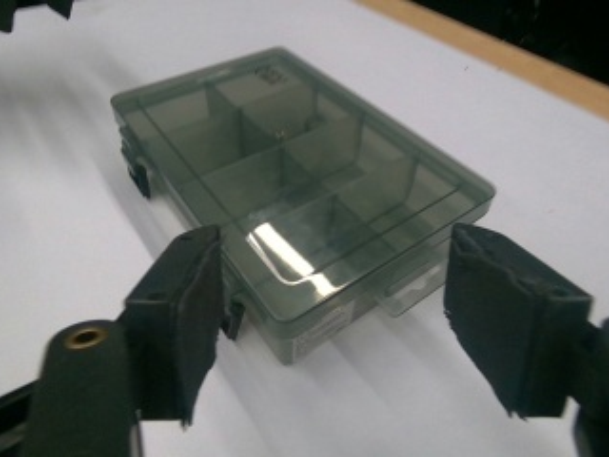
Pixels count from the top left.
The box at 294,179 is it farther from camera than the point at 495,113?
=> No.
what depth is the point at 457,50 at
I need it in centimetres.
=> Approx. 41.9 cm.
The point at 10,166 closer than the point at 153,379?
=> No.
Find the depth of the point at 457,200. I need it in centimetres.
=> Approx. 21.6 cm.
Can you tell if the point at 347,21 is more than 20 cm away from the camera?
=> Yes.
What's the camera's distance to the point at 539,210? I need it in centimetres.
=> Approx. 26.9 cm.
